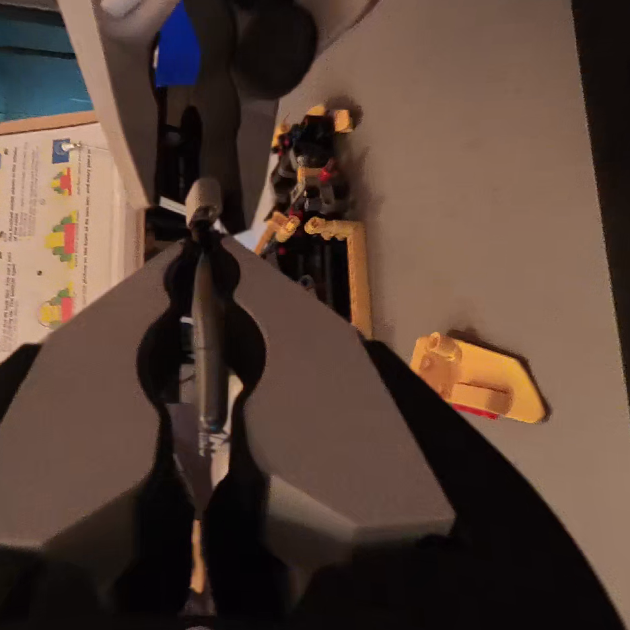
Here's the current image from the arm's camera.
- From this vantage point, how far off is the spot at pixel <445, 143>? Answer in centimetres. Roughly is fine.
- 23 cm
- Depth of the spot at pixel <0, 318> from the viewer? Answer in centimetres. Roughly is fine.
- 57 cm
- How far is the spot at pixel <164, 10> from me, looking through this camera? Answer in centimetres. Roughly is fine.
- 11 cm
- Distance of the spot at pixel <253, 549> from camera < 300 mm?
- Yes
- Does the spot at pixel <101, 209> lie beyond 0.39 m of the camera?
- Yes
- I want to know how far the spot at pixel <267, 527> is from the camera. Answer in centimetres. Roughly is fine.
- 7 cm
